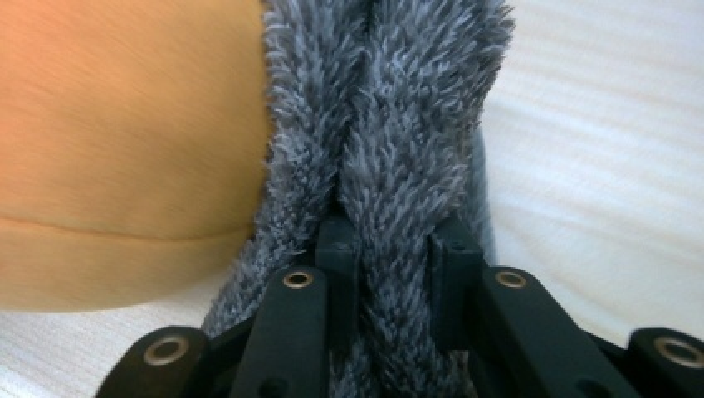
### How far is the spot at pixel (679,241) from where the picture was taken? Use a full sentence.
The spot at pixel (679,241) has a depth from the camera of 135 millimeters.

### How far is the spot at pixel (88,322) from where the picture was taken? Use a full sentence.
The spot at pixel (88,322) has a depth from the camera of 128 millimeters.

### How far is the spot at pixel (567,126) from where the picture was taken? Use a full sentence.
The spot at pixel (567,126) has a depth from the camera of 152 millimeters.

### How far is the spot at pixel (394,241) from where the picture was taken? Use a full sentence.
The spot at pixel (394,241) has a depth from the camera of 78 millimeters.

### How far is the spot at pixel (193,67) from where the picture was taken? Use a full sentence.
The spot at pixel (193,67) has a depth from the camera of 86 millimeters.

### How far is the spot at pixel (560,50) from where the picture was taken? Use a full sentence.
The spot at pixel (560,50) has a depth from the camera of 166 millimeters.

